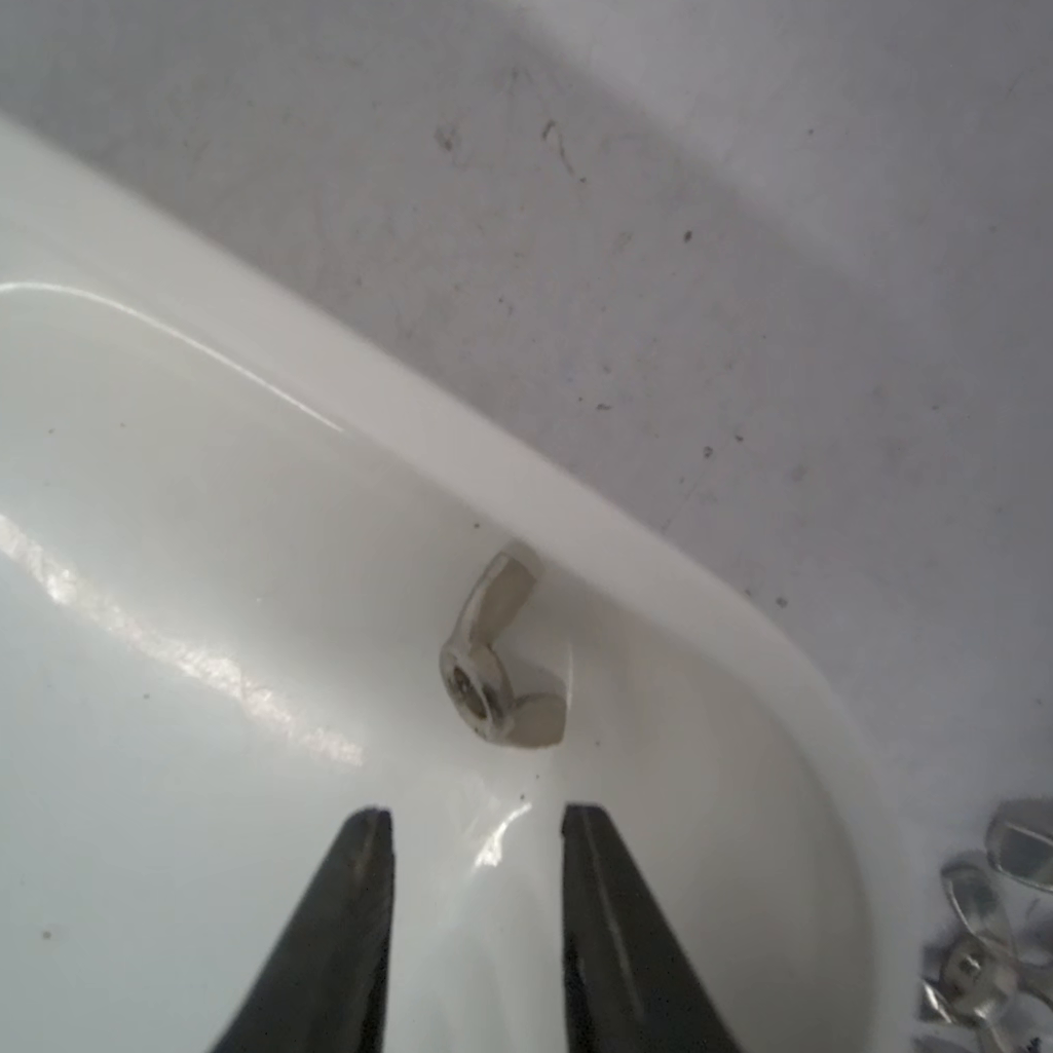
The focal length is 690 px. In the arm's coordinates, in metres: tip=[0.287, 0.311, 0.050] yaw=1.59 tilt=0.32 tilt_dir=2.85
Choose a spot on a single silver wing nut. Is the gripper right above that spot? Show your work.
Single silver wing nut: pixel (474, 683)
Going straight down, the gripper lands at: (471, 724)
Gap right in the picture ≈ 0.001 m
Gap up in the picture ≈ 0.008 m
Picture right, in the arm's axes = (cos(yaw), sin(yaw)) = (cos(1.59), sin(1.59)) = (-0.019, 1.000)
Picture up, in the arm's axes = (-sin(yaw), cos(yaw)) = (-1.000, -0.019)
Move = gap right × picture right + gap up × picture up = 0.001 × (-0.019, 1.000) + 0.008 × (-1.000, -0.019) = (-0.008, 0.001) m
Target = tip + move = (0.287, 0.311) + (-0.008, 0.001) = (0.279, 0.312) m
Distance to move = √((-0.008)² + 0.001²) = 0.008 m
Lined up (within 0.02 m)? 0.008 < 0.02, so yes
